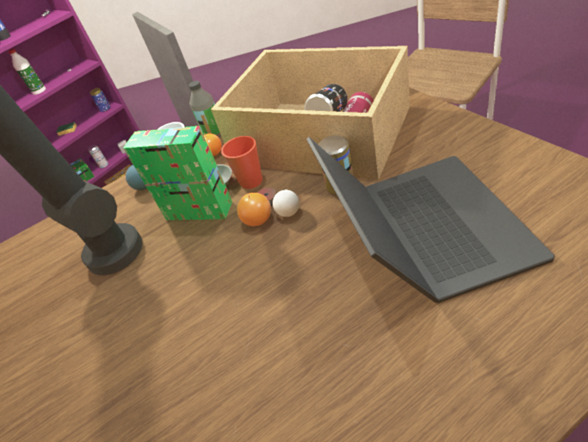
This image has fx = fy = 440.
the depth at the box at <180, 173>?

Around 93.4 cm.

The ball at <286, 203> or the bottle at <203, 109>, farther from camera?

The bottle.

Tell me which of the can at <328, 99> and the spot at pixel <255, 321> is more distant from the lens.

The can at <328, 99>.

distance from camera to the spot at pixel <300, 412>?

Around 67.2 cm.

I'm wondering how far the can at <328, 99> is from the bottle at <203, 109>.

Around 37.4 cm.

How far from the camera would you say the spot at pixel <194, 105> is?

Around 119.5 cm.

